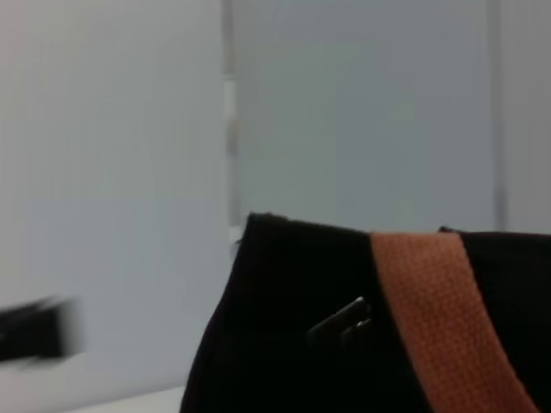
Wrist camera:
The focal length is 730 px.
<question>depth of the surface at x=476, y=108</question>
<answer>61.7 centimetres</answer>
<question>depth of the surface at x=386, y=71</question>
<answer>69.8 centimetres</answer>
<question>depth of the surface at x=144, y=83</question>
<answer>85.4 centimetres</answer>
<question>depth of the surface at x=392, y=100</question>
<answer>69.4 centimetres</answer>
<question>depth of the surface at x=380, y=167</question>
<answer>70.9 centimetres</answer>
